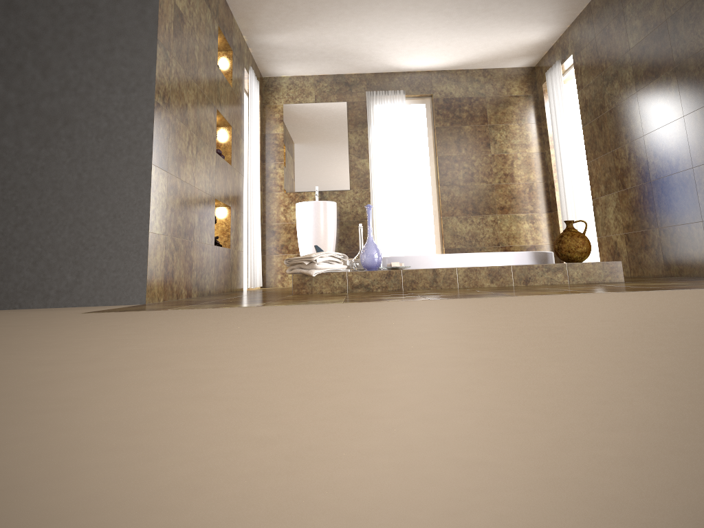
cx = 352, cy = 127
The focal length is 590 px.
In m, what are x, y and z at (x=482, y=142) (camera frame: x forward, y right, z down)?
(7.07, 1.56, 0.18)

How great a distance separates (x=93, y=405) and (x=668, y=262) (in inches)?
183

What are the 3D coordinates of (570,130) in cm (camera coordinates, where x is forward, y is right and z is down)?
(682, 251, 3)

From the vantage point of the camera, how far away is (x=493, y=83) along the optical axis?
7.24 metres

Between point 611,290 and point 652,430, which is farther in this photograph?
point 611,290

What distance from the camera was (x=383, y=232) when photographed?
682 centimetres

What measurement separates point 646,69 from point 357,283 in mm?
2789

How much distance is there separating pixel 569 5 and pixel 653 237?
2.28 m

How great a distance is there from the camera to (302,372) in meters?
0.66

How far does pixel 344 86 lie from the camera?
23.8 ft

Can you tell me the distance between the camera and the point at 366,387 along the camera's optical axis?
56 centimetres

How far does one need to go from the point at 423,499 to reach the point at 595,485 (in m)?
0.08

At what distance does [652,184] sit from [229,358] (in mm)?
4465

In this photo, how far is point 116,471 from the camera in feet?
1.11

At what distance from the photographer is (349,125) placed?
713 cm

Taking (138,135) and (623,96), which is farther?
(623,96)

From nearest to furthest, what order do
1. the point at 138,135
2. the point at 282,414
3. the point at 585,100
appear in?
the point at 282,414, the point at 138,135, the point at 585,100

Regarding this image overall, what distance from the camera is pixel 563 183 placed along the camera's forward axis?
20.7 feet

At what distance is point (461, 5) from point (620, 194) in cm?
218

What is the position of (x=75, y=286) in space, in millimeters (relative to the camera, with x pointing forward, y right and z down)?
(2997, -1392, 802)

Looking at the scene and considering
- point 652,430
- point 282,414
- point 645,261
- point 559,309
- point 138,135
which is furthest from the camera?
point 645,261

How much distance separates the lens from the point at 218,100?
4.78 meters
